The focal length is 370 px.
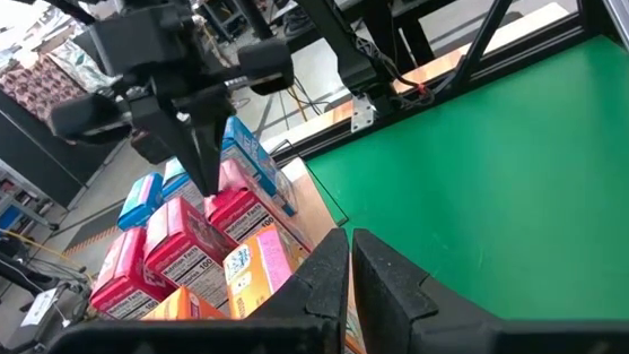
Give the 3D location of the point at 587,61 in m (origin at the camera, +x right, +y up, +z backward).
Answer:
(0.419, 0.176, -0.554)

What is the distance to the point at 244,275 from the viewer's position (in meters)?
0.201

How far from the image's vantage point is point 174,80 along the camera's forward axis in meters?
0.277

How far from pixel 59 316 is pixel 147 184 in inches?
126.20

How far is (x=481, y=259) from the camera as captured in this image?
42.8 cm

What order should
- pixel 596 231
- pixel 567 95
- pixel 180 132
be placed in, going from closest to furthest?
pixel 180 132, pixel 596 231, pixel 567 95

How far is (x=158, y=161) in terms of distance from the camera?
415.2cm

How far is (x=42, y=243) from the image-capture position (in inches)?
175.95

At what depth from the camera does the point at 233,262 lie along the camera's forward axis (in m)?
0.217

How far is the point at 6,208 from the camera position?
14.316ft

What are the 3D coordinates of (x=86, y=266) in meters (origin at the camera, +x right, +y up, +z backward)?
(-2.089, -0.818, -3.330)

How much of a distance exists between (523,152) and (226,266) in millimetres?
454

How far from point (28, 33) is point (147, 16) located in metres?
6.155

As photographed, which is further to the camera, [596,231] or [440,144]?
[440,144]

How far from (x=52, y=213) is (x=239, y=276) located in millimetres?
5927

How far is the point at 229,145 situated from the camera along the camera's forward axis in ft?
1.237

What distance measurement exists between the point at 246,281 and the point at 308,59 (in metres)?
3.740

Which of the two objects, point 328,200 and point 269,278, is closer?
point 269,278

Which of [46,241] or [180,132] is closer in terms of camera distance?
[180,132]

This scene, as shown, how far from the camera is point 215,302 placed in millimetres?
322

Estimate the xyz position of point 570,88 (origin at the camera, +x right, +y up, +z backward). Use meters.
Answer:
(0.381, 0.131, -0.538)

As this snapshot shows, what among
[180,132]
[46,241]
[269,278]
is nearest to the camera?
[269,278]

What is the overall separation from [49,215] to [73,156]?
89.1 centimetres
